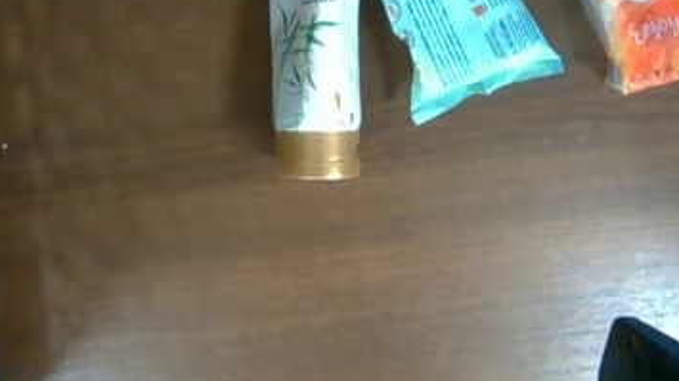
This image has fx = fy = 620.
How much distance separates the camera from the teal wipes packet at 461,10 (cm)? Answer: 32.4 centimetres.
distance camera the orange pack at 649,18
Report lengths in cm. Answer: 34.3 centimetres.
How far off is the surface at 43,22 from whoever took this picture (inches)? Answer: 13.7 inches.
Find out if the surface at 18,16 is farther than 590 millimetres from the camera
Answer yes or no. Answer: No.
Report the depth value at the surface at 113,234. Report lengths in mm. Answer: 381 millimetres.
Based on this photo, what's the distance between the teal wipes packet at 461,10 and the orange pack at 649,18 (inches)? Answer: 4.2 inches.
